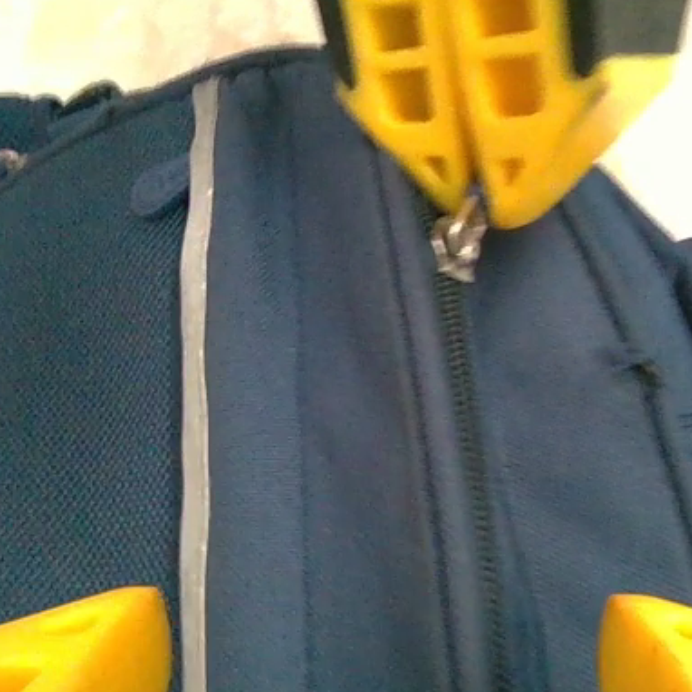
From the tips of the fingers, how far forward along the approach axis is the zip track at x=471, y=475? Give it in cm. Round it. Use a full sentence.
Looking down the gripper's axis, the fingertips are behind the zip track at x=471, y=475 by 3 cm.
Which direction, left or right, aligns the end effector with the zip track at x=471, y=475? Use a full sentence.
Aligning the TCP with the zip track at x=471, y=475 requires a shift to the right.
